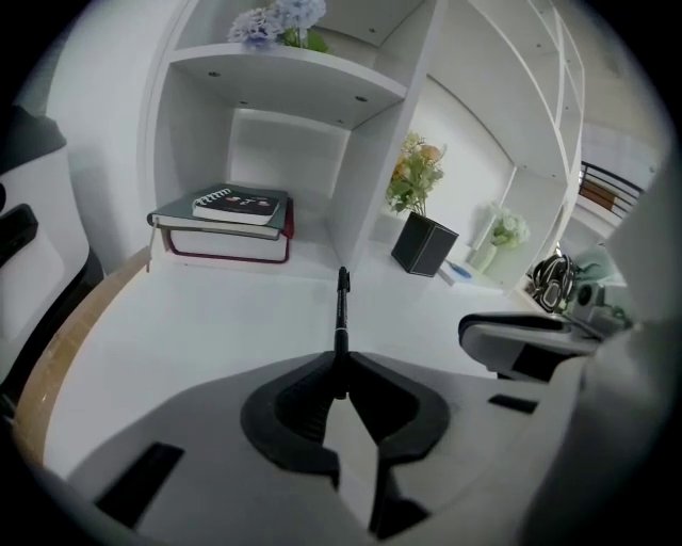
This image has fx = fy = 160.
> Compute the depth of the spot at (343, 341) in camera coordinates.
Roughly 0.124 m
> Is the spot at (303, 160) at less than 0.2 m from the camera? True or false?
False
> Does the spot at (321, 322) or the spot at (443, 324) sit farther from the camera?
The spot at (443, 324)
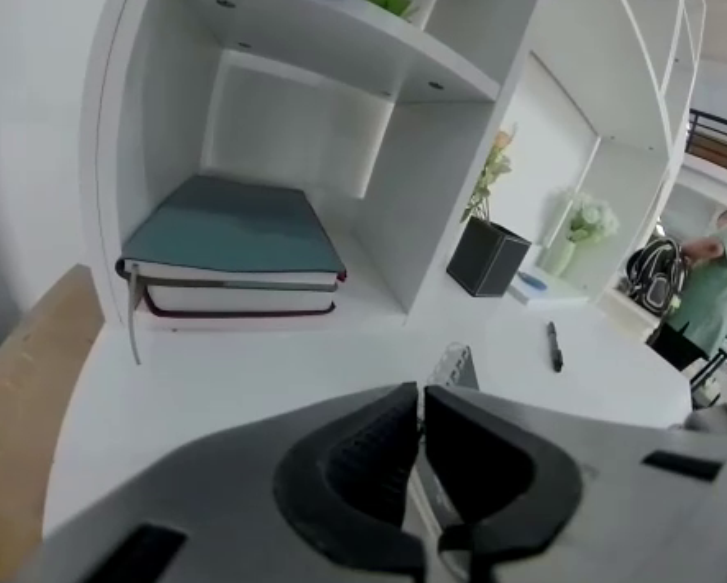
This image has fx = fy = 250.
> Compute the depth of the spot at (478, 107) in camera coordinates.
Roughly 0.171 m
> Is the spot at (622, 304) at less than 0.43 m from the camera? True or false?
False
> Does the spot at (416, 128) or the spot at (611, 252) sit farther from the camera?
The spot at (611, 252)
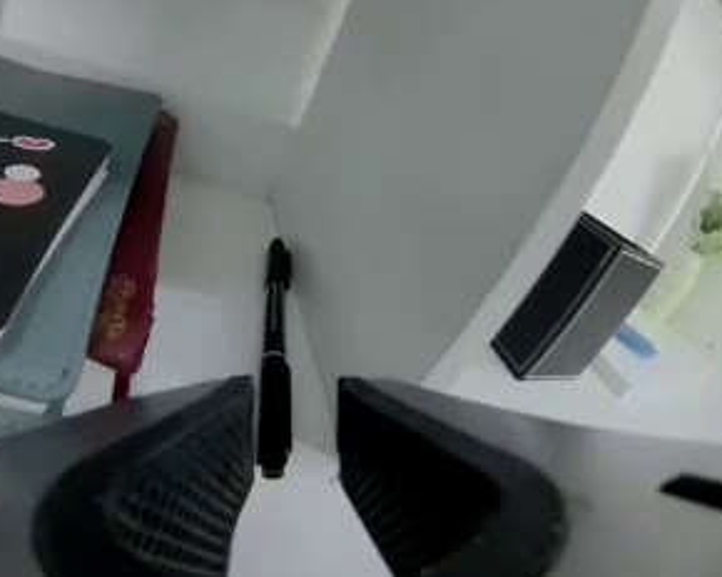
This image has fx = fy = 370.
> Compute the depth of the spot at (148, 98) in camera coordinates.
Roughly 0.187 m
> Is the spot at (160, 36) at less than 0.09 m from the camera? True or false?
False
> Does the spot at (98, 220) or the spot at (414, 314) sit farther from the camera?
The spot at (414, 314)
